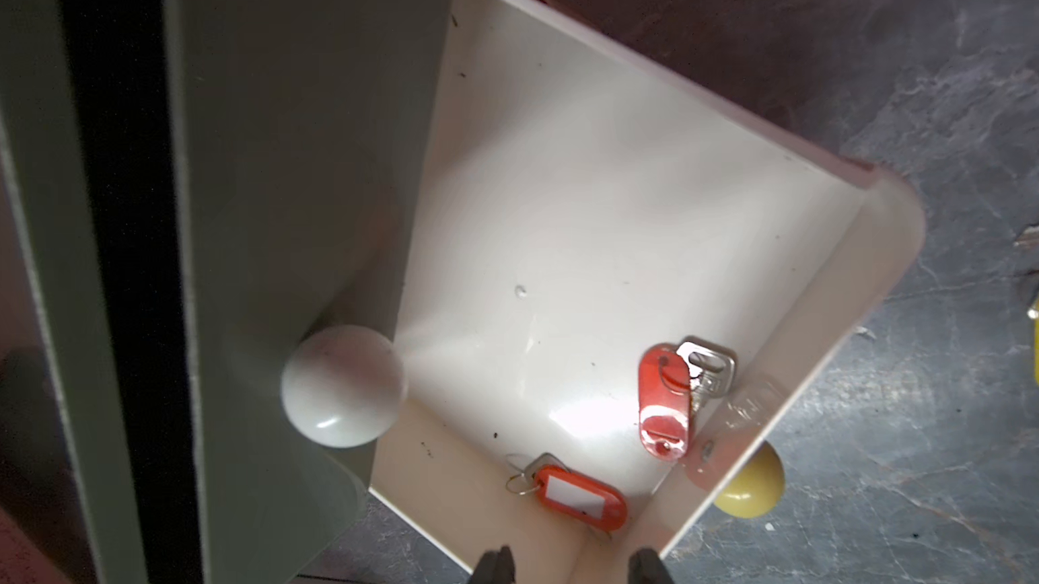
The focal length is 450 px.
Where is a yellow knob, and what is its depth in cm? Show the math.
Pixel: (749, 484)
Endpoints: (733, 516), (781, 460)
Size in the image = sqrt((781 - 733)^2 + (516 - 460)^2) = 74 px
Actual size ≈ 2.8 cm
Depth = focal length * actual size / size in the image = 450 * 2.8 / 74 = 17.0 cm
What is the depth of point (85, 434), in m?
0.104
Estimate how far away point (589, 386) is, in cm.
20.9
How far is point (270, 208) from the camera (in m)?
0.091
